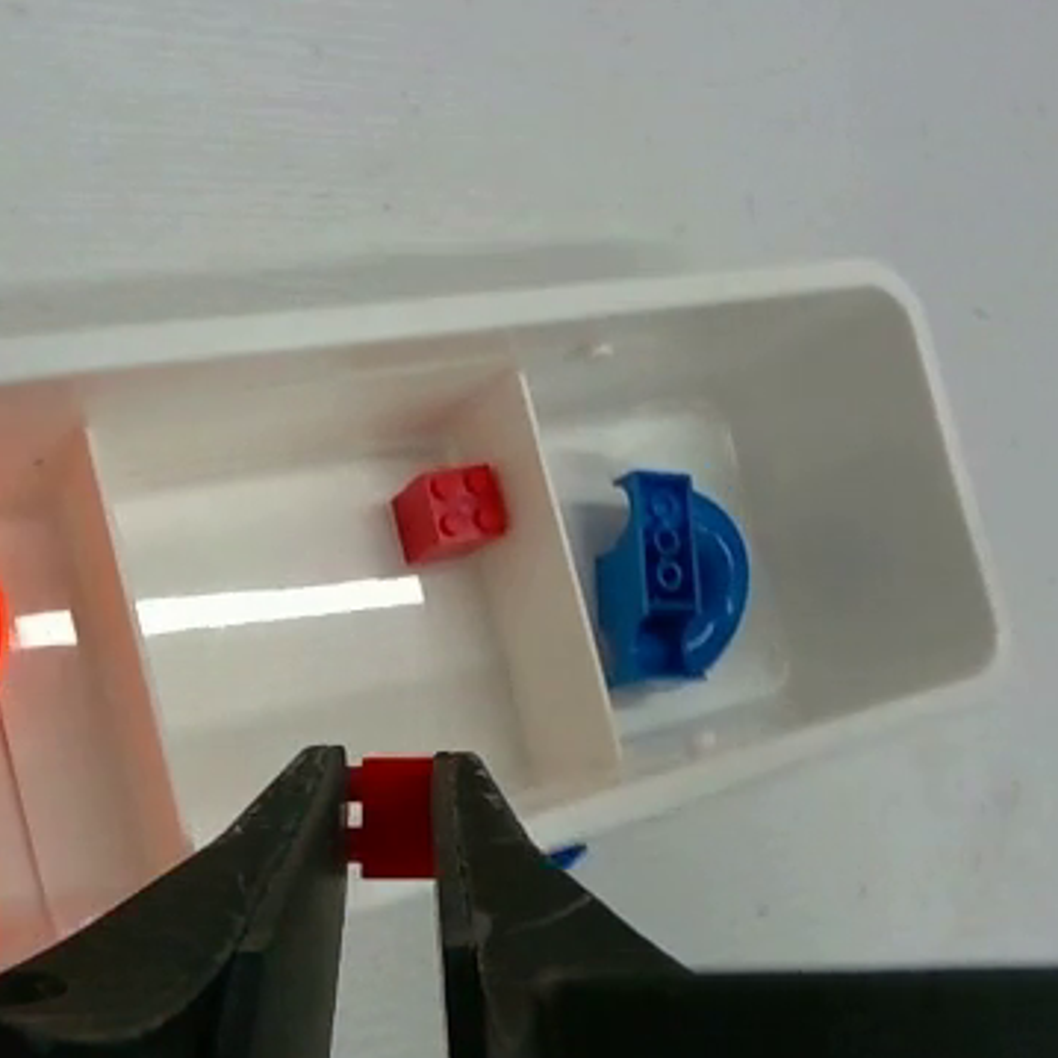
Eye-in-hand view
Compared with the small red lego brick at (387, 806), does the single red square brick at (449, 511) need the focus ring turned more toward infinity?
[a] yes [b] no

[a]

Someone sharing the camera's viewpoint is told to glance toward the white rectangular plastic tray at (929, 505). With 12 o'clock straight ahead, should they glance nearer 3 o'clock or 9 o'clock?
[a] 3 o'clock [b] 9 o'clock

[a]

